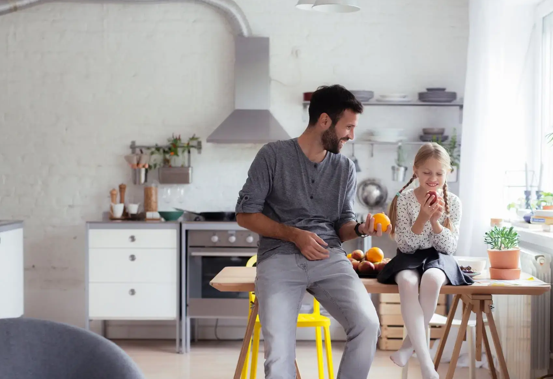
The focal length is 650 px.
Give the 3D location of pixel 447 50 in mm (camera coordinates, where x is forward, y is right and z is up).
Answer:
(5178, 1356, 1099)

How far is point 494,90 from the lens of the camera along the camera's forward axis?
4120 mm

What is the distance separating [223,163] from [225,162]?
0.02 meters

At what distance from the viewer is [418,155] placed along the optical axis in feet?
9.75

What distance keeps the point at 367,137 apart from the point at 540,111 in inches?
52.8

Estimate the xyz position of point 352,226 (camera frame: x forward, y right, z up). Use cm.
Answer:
(279, 33, -16)

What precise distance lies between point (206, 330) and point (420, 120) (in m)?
2.37

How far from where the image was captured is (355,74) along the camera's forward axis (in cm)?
517

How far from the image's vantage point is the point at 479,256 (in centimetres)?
405

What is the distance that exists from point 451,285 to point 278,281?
75 cm

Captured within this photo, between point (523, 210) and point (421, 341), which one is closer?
point (421, 341)

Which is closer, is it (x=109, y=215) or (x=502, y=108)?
(x=502, y=108)

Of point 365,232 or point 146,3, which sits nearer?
point 365,232

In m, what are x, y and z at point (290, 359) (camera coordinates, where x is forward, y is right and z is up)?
(2.45, 0.05, -0.64)

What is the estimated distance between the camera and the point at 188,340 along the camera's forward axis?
461 cm

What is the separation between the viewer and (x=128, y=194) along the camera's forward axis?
5191 millimetres

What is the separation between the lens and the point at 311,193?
2783 mm

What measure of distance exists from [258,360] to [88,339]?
127 inches

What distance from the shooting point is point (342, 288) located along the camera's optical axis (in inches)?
102

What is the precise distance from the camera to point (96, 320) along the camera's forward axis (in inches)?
203

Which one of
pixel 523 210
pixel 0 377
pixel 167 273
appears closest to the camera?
pixel 0 377

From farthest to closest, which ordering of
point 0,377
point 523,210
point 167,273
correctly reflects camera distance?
point 167,273, point 523,210, point 0,377

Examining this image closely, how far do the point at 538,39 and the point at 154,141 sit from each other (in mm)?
2891
